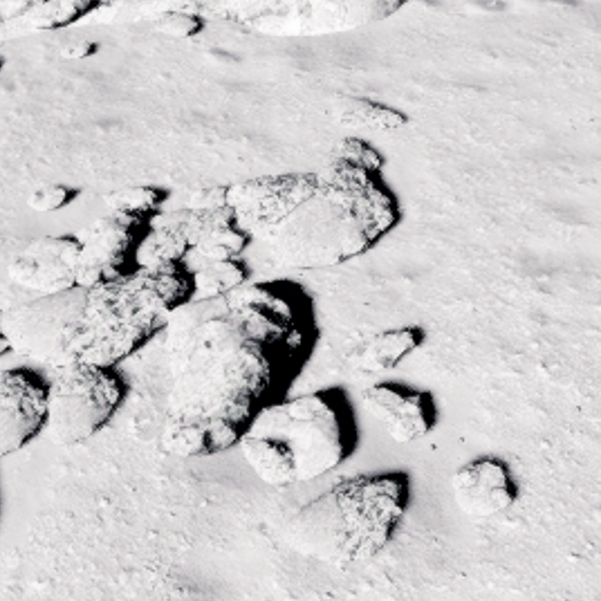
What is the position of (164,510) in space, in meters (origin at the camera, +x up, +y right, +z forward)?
(-1.98, -1.27, 6.52)

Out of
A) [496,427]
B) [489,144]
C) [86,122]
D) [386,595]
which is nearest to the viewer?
[386,595]

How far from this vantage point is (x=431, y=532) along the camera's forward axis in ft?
19.9

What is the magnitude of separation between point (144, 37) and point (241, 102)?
3250 mm

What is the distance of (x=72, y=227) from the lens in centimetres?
976

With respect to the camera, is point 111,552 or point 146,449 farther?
point 146,449

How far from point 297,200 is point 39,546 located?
5057 millimetres

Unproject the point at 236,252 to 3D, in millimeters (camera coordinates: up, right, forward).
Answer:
(530, -776, 8976)

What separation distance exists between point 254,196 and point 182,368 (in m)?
2.92

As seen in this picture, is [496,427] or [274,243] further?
[274,243]

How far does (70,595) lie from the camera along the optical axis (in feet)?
19.7

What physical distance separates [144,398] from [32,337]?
1.53 meters

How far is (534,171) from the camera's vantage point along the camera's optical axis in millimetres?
9619

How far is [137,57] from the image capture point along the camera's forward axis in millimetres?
13206

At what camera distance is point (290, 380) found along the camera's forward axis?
7.49m

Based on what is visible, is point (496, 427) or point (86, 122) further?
point (86, 122)

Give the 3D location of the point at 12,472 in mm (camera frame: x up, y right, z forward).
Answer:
(-1732, -2865, 7004)

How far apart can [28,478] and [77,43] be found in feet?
31.0

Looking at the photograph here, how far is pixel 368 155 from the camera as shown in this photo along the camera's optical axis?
1005cm

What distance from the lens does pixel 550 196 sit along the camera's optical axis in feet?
30.2

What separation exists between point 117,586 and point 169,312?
3.19 metres

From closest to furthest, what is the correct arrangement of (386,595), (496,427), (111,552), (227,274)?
(386,595)
(111,552)
(496,427)
(227,274)

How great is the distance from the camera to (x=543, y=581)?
5.65 meters
